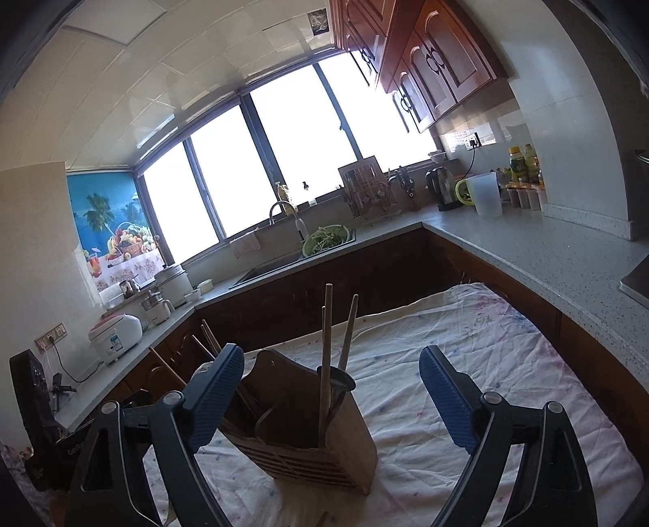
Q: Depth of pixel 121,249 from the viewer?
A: 61.5 inches.
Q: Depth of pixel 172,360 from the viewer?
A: 43.7 inches.
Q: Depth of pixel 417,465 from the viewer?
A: 8.5 inches.
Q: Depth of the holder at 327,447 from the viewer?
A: 6.6 inches.
